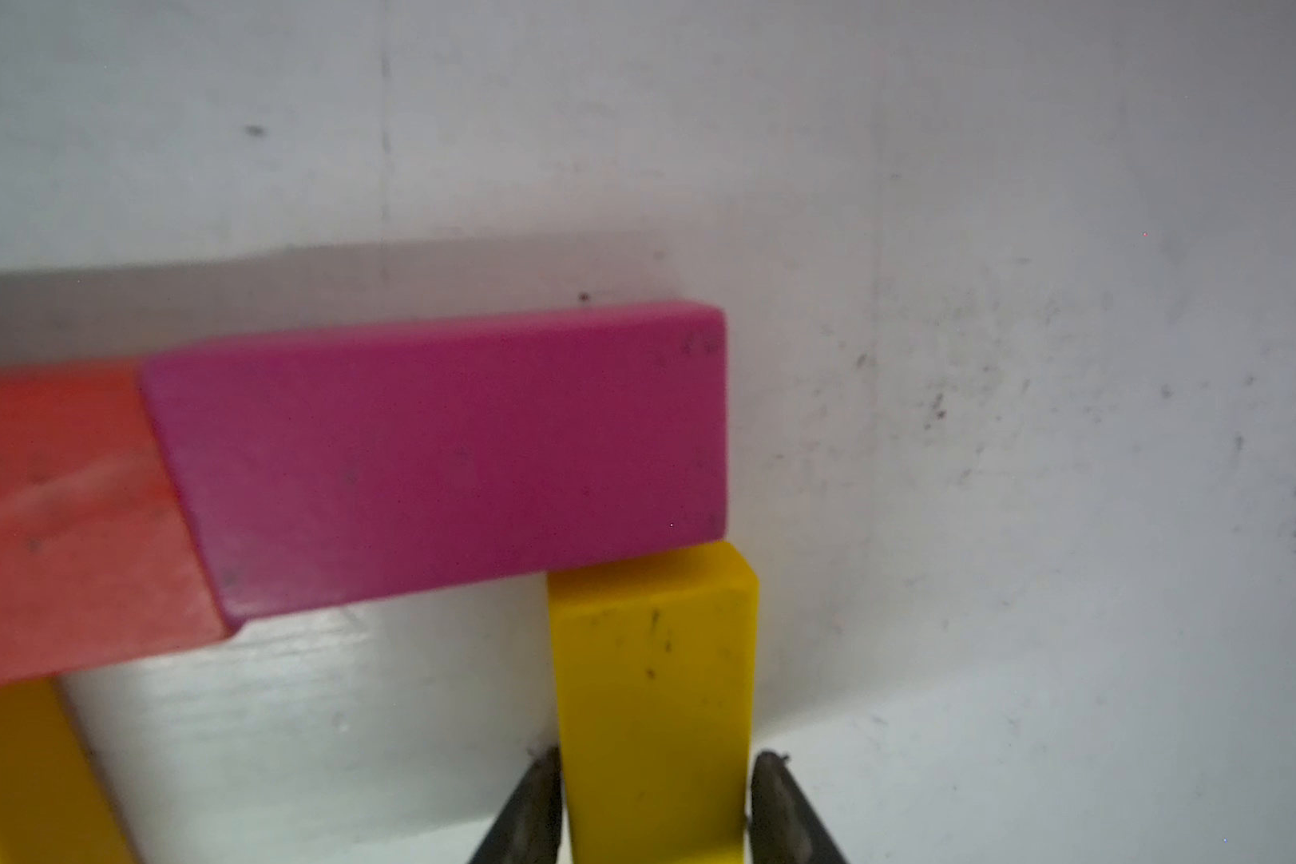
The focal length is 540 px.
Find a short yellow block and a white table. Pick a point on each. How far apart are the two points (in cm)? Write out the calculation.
Short yellow block: at (653, 647), depth ≈ 6.6 cm
White table: at (1035, 334), depth ≈ 8.1 cm
Offset in the image plane ≈ 7.0 cm
Depth offset = 8.1 - 6.6 = 1.5 cm
Distance = sqrt(offset in the image plane^2 + depth offset^2) = sqrt(7.0^2 + 1.5^2) = 7.2 cm
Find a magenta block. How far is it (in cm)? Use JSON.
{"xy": [445, 446], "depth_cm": 5.0}
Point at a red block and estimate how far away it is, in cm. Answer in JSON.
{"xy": [15, 522], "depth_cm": 4.3}
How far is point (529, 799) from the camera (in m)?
0.080
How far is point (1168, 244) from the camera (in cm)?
8.1
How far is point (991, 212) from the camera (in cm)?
7.2
